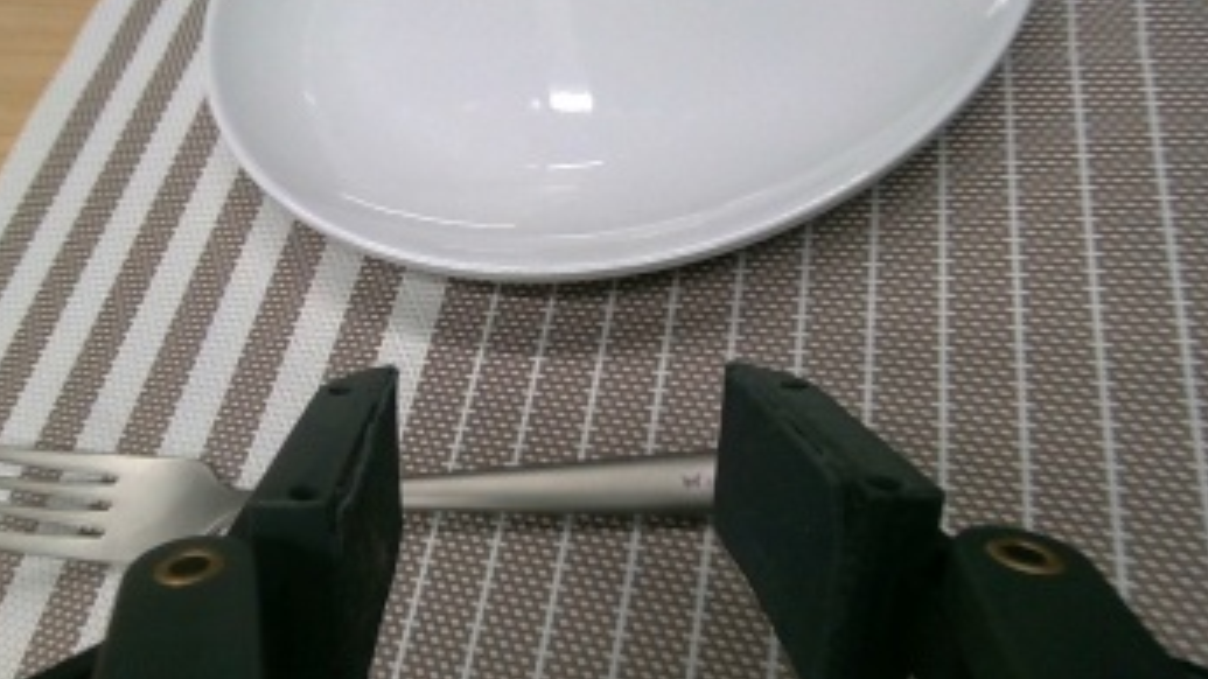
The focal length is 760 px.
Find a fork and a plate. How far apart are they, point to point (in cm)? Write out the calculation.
Fork: pixel (89, 495), depth ≈ 16.4 cm
Plate: pixel (600, 92), depth ≈ 18.6 cm
Offset across the image ≈ 14.8 cm
Depth offset = 18.6 - 16.4 = 2.2 cm
Straight-line distance = sqrt(offset across the image^2 + depth offset^2) = sqrt(14.8^2 + 2.2^2) = 15.0 cm
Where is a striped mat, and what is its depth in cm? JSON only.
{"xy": [1090, 267], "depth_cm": 14.5}
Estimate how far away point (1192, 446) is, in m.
0.128
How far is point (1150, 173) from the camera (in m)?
0.150
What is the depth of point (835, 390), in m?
0.144
